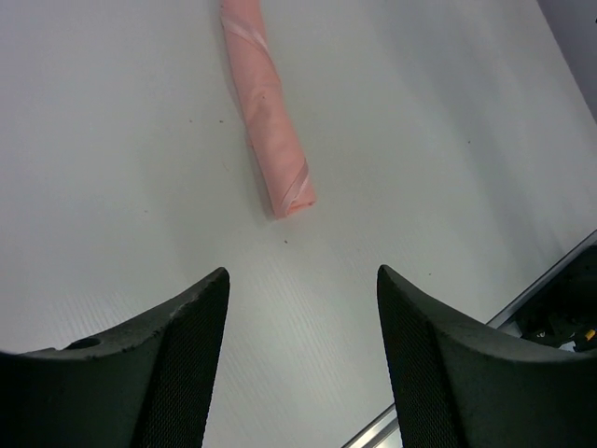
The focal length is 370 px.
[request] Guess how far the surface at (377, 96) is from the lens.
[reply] 17.3 in.
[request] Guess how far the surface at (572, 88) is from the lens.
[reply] 22.6 in.
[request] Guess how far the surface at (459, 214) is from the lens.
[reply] 18.0 in.
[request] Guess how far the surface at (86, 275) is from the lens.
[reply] 12.0 in.
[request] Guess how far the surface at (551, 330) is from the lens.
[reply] 18.3 in.
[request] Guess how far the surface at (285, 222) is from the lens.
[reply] 14.8 in.
